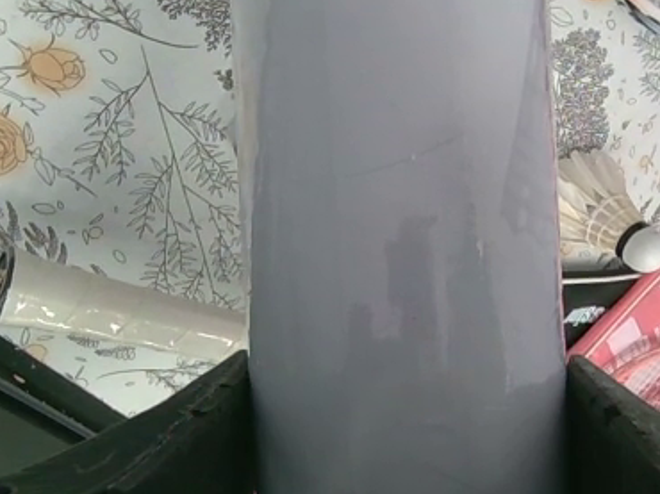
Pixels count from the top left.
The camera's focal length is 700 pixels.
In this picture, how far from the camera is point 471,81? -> 10.9 centimeters
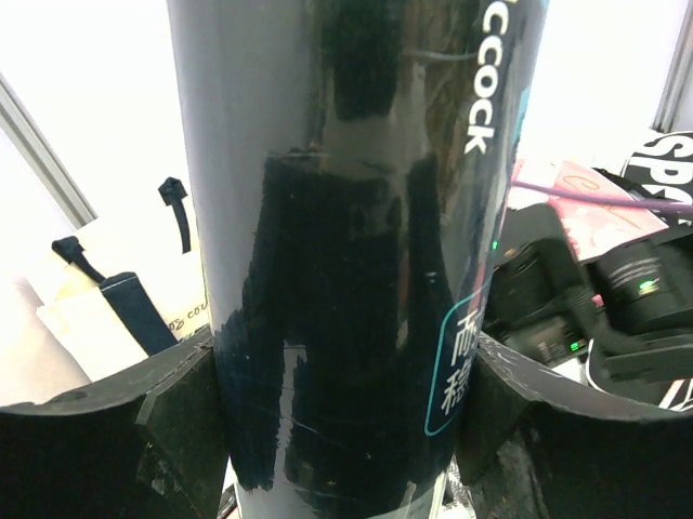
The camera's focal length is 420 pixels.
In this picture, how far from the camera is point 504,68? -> 6.5 centimeters
